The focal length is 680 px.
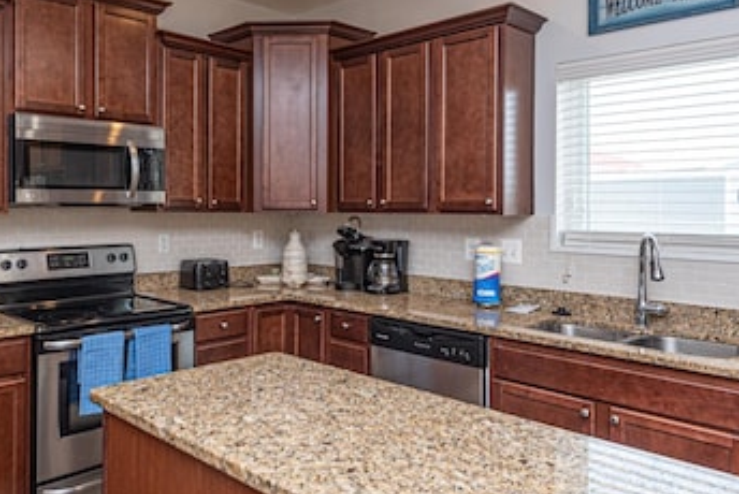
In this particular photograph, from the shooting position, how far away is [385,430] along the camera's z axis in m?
1.49

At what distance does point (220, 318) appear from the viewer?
11.5ft

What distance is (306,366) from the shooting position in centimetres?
204

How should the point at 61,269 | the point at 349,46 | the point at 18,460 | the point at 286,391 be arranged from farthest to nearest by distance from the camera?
the point at 349,46, the point at 61,269, the point at 18,460, the point at 286,391

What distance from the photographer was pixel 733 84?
304cm

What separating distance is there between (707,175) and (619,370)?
1037mm

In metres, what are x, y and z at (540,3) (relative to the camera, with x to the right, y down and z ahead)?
(0.85, -1.24, 3.55)

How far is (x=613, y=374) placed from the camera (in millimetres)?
2701

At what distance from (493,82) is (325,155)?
1118 millimetres

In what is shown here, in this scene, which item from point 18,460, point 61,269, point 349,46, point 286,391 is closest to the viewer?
point 286,391

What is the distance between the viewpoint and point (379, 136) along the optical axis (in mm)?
3850

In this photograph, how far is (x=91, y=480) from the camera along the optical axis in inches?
115

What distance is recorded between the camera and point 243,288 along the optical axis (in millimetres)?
4055

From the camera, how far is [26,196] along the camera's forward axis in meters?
2.90

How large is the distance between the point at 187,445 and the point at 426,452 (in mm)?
476

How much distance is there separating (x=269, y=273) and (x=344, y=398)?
293 cm

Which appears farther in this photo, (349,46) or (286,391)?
(349,46)

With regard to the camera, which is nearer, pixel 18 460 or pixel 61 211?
pixel 18 460

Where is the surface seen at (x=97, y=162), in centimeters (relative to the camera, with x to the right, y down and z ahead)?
(-134, -42, 320)

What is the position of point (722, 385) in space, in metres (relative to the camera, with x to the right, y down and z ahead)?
(1.15, 0.45, 2.46)

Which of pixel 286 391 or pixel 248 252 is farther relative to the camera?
pixel 248 252

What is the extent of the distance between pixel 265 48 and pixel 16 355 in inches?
87.6

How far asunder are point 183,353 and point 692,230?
2.37 metres
